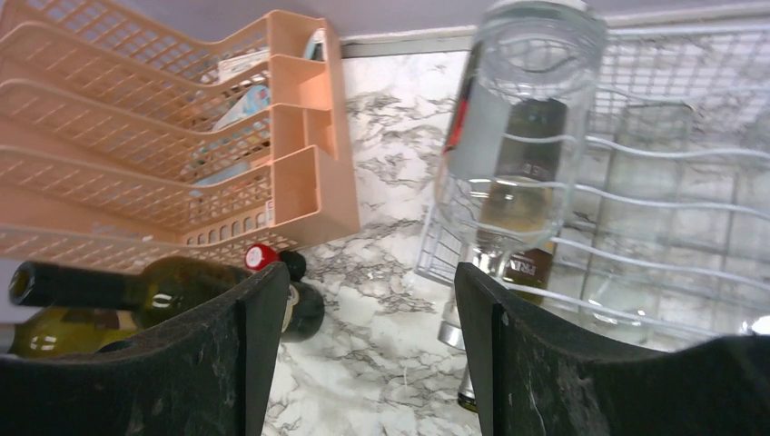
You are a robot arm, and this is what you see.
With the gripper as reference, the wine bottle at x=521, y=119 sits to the right.
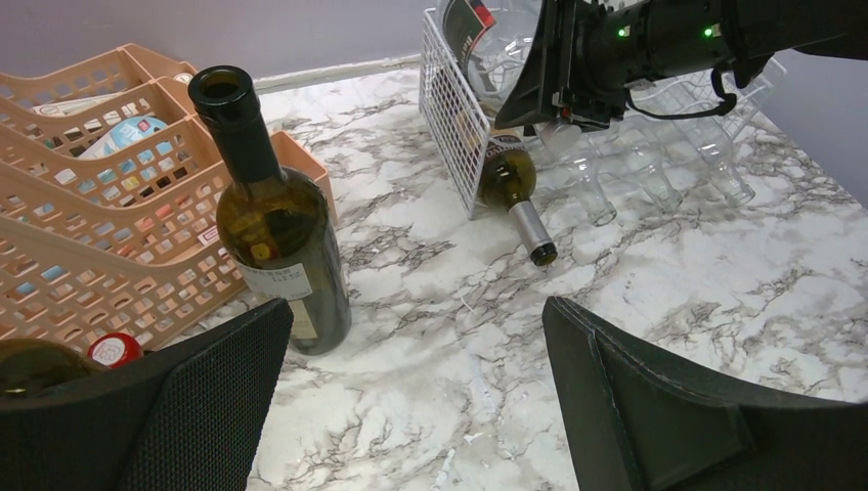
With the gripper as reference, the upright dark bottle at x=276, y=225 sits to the left.
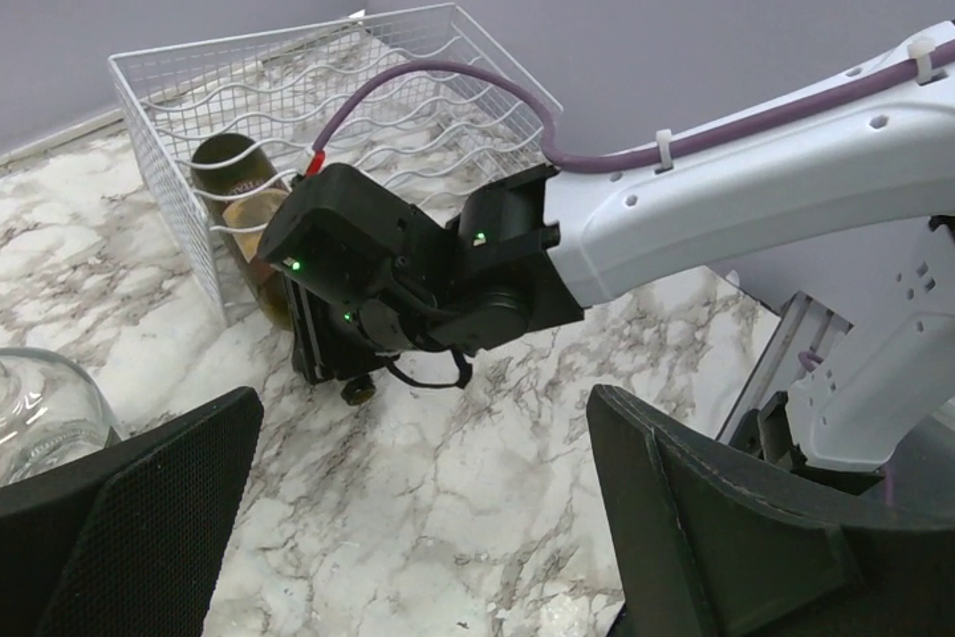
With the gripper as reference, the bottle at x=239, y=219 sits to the left.
